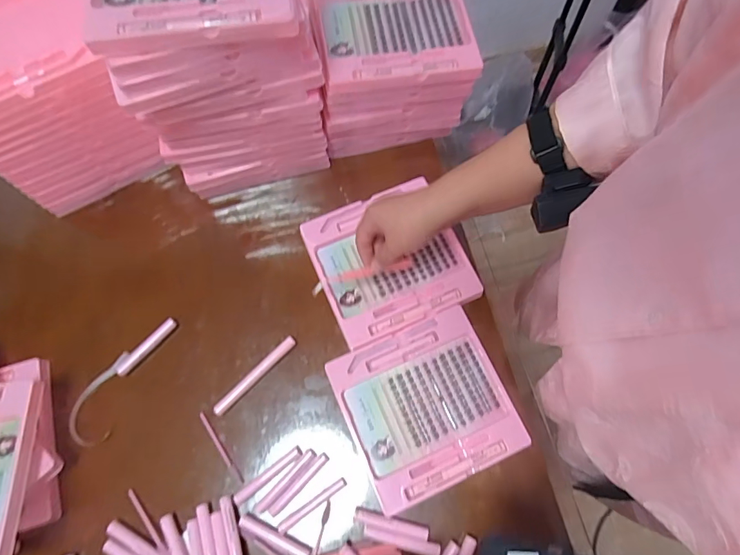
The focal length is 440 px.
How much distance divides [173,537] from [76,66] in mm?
533

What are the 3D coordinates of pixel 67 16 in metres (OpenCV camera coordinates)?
(-0.356, -0.309, 0.547)

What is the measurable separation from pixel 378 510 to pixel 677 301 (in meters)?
0.401

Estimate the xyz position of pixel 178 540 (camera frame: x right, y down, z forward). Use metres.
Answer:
(-0.214, 0.296, 0.513)

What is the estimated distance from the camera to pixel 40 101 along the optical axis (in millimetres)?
508

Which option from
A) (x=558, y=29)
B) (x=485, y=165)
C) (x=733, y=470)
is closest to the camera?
(x=733, y=470)

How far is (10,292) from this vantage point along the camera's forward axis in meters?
0.649

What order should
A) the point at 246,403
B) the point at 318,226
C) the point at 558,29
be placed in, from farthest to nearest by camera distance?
the point at 558,29, the point at 318,226, the point at 246,403

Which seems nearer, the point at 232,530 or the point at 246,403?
the point at 232,530

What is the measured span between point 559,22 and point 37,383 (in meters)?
1.445

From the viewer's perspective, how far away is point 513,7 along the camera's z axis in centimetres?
134.5

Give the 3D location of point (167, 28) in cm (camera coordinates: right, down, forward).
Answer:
(-18.7, -23.1, 42.3)

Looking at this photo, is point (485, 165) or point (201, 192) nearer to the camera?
point (485, 165)

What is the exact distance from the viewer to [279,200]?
70.7 cm

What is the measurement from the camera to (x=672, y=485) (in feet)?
0.870

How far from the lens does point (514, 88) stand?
150.1cm

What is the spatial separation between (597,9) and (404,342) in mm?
1535

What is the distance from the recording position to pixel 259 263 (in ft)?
2.376

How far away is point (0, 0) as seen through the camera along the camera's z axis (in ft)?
1.809

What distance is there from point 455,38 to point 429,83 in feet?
0.291

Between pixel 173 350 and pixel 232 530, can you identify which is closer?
pixel 232 530

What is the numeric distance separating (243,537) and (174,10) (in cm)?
55.1

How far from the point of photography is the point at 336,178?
27.94 inches
